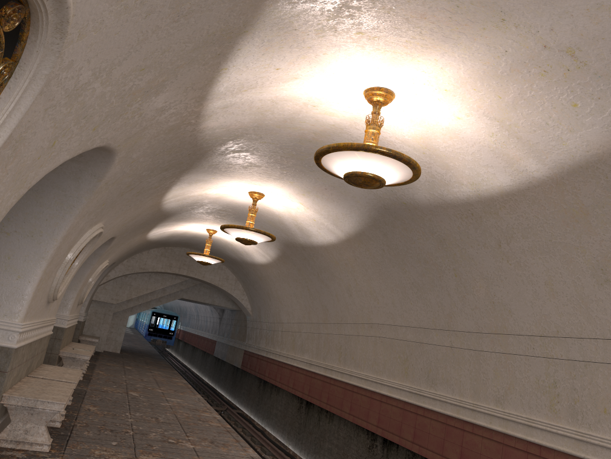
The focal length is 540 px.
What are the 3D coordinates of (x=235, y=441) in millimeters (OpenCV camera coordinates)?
(-1033, 3107, 7869)

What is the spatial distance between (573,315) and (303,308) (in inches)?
339

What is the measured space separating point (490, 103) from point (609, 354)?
2.75 metres

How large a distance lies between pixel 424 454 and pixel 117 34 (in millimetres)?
7274

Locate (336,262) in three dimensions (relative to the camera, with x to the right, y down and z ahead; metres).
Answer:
(0.61, 0.66, 10.70)

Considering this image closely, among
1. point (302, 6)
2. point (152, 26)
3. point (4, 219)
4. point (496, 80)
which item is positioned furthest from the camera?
point (4, 219)

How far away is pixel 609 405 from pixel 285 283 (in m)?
9.75

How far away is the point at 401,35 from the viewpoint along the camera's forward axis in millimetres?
4140

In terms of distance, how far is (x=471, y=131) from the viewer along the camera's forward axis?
5263 millimetres

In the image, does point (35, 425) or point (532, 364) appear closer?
point (35, 425)

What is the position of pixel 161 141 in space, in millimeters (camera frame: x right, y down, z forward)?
(-1449, -888, 5411)

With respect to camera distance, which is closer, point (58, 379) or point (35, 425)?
point (35, 425)

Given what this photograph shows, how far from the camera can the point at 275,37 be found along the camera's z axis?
12.9ft

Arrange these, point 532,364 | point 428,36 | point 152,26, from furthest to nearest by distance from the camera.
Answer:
point 532,364
point 428,36
point 152,26

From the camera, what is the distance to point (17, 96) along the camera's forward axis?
84.2 inches

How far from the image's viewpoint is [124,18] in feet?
8.45

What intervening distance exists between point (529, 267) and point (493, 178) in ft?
3.78

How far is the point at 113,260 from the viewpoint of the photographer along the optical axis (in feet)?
48.1

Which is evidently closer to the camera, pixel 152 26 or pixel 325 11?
pixel 152 26

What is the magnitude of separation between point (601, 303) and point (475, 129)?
2115 mm

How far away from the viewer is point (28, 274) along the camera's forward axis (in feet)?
18.3

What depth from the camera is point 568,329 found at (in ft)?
18.8

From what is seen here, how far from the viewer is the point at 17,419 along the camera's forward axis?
5.53 m
